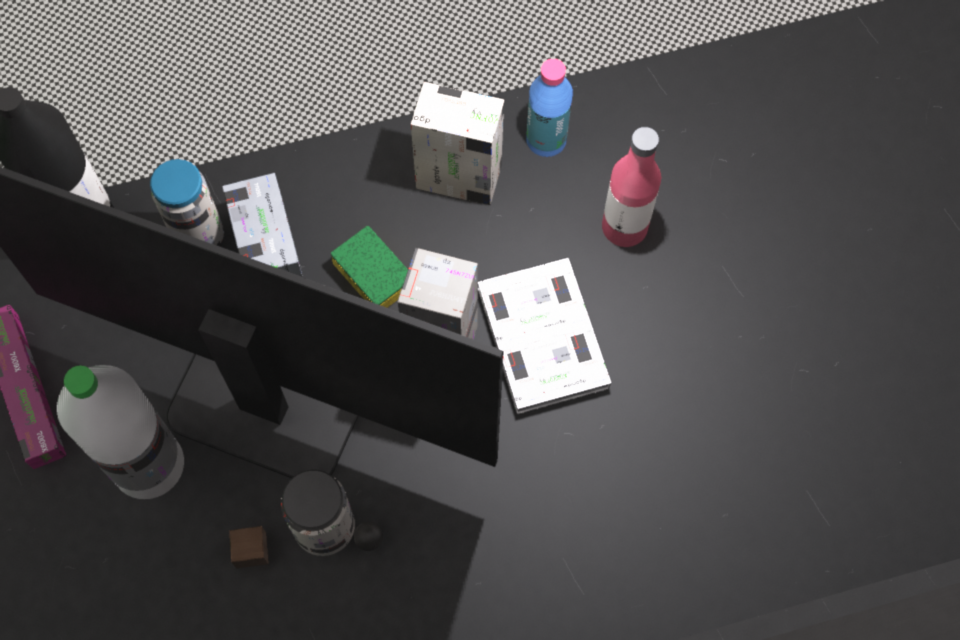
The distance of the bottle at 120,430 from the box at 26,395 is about 0.29 meters.
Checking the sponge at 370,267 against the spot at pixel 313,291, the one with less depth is the spot at pixel 313,291.
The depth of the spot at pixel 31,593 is 1.60 meters.
